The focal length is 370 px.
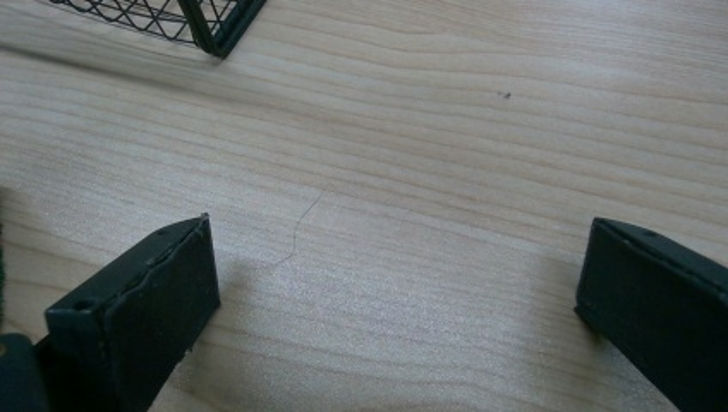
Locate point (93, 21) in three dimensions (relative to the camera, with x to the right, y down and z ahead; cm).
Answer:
(-10.5, -7.2, 14.4)

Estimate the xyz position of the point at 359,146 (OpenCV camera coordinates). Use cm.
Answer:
(-0.1, -1.8, 11.6)

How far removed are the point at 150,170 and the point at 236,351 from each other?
0.062m

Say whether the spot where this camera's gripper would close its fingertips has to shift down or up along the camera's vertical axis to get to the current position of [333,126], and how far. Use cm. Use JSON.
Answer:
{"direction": "up", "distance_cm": 3.2}

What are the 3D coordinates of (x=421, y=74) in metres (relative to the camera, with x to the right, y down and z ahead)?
(0.020, -0.045, 0.130)

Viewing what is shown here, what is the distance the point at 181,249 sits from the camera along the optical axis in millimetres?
69

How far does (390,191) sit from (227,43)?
0.269ft

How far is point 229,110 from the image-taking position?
12.3cm

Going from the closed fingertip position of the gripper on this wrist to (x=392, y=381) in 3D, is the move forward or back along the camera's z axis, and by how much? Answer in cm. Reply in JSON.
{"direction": "back", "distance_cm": 2.6}

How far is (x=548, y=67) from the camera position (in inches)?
5.15

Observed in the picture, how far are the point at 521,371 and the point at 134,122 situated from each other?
134 mm

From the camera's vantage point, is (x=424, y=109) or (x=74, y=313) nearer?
(x=74, y=313)

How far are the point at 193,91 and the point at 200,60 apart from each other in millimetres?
15

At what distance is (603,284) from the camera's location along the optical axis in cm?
7.5

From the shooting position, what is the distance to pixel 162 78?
0.130m

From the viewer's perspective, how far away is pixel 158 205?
0.354 ft

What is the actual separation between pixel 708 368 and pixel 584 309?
3.2cm

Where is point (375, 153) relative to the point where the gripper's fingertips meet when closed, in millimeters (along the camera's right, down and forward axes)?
(-5, -22, 2)

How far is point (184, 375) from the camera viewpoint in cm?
8.7

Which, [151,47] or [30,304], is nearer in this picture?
[30,304]

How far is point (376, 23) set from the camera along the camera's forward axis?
142 mm

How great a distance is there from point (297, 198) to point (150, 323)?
0.180 feet

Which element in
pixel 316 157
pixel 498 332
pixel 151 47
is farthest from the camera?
pixel 151 47

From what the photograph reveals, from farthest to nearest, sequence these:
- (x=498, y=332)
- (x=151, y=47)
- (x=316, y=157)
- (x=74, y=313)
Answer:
1. (x=151, y=47)
2. (x=316, y=157)
3. (x=498, y=332)
4. (x=74, y=313)

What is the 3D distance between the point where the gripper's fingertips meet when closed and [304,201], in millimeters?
27

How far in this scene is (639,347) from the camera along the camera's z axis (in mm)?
68

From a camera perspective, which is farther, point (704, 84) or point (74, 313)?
point (704, 84)
